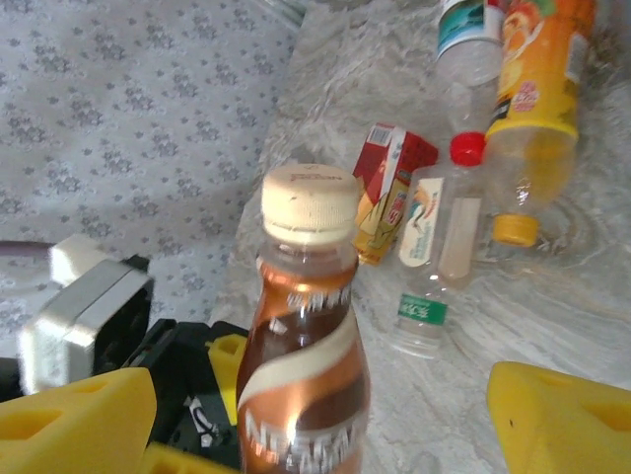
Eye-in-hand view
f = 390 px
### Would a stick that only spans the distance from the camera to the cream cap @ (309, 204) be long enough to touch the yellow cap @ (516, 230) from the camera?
No

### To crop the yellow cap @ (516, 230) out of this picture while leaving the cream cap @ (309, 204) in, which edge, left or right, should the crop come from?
Right

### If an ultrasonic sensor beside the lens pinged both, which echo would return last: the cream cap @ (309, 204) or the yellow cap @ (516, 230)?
The yellow cap

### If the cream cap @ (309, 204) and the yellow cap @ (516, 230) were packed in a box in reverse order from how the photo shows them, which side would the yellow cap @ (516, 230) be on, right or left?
Left

